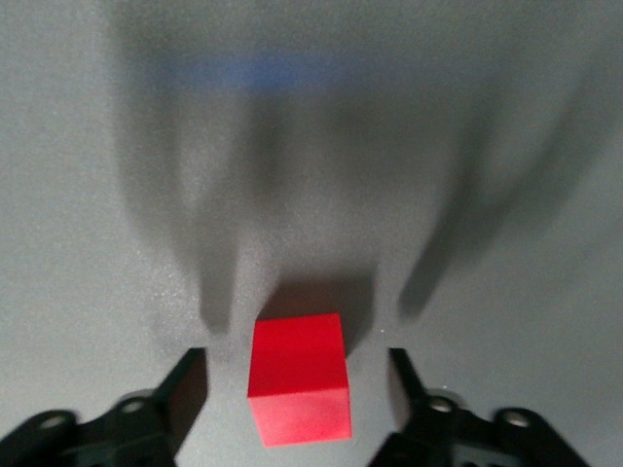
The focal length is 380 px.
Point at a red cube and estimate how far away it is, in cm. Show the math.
Pixel: (299, 398)
Opposite edges: (291, 318), (303, 442)
Apparent size = √((303 - 291)² + (442 - 318)²) = 125 px
Physical size ≈ 4.5 cm
Distance from the camera = focal length · physical size / apparent size = 380 · 4.5 / 125 = 13.7 cm
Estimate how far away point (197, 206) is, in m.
0.12
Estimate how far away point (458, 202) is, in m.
0.12
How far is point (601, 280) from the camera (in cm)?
14.6
